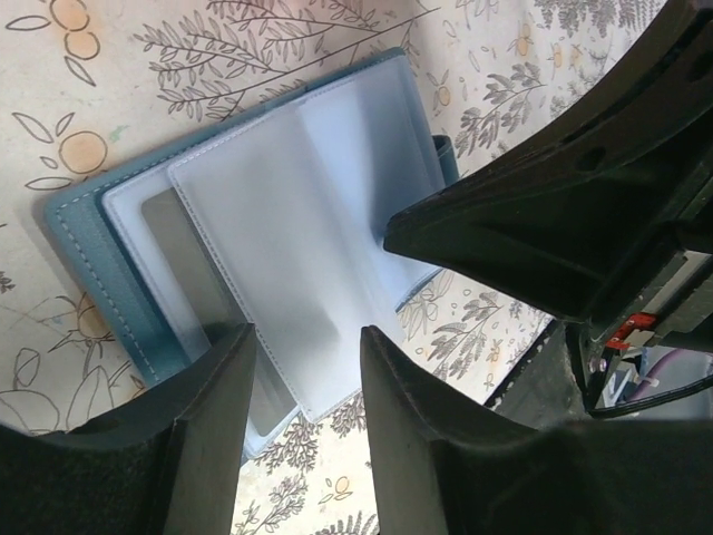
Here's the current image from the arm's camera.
Prompt: Point x=664, y=171 is how far from the camera, in cm? Round it. Digits only.
Response: 14

Prompt: What's the distance to point x=435, y=75 from the camera position, in cm? Round it. Digits only.
Response: 24

Prompt: Tell me if the grey credit card at x=169, y=256 is nearer to the camera than 20cm.
Response: yes

Prompt: Any idea how far point x=435, y=75 is from the grey credit card at x=169, y=256, in cm? Round it. Digits only.
Response: 16

Prompt: For the log: distance between point x=687, y=264 and point x=65, y=30, in cm? Round it. Digits only.
Response: 19

Prompt: I'm wondering how far point x=378, y=358 is from point x=193, y=44. [cm] Round it. Digits only.
Response: 11

Prompt: Which one is closer up, point x=687, y=264 or point x=539, y=41?
Response: point x=687, y=264

Prompt: Between point x=664, y=171 and point x=539, y=41, what's the distance, in cm? Round it. Digits only.
Response: 20

